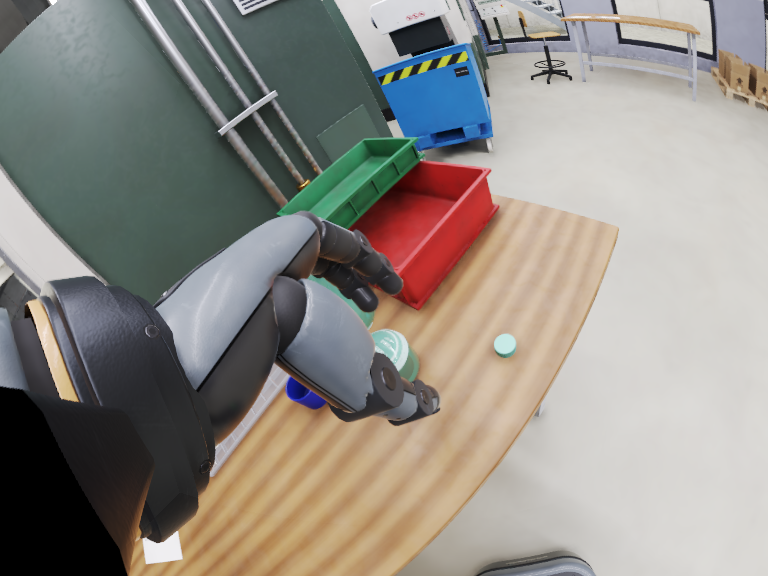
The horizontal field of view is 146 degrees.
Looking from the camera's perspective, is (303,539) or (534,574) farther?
(534,574)

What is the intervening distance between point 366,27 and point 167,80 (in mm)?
3242

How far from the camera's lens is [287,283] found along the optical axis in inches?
3.42

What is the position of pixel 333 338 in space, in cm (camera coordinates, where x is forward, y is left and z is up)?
(8.8, 1.5, -1.5)

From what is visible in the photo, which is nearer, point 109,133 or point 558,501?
point 109,133

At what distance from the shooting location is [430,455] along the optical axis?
1.241ft

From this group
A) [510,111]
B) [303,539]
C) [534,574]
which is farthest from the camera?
[510,111]

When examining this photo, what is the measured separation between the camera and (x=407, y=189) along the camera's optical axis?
791 millimetres

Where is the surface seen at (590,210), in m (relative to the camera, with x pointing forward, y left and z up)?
(1.469, -1.229, 0.461)

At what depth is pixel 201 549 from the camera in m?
0.37

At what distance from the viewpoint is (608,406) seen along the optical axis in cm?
88.4

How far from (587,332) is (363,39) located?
3741 millimetres

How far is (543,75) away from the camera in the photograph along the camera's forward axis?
302.3 cm

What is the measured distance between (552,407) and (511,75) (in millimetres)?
4446

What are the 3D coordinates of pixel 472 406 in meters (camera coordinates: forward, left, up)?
(0.399, -0.127, -0.170)

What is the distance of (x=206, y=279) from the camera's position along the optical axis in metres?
0.07

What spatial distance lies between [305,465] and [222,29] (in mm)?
1063

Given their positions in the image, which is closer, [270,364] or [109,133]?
[270,364]

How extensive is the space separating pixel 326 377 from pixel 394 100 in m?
2.47

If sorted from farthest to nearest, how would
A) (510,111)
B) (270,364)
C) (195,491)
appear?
(510,111), (270,364), (195,491)

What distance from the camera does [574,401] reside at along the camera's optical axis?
0.97 m

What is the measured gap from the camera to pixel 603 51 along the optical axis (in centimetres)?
298.7

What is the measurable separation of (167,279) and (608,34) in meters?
6.24
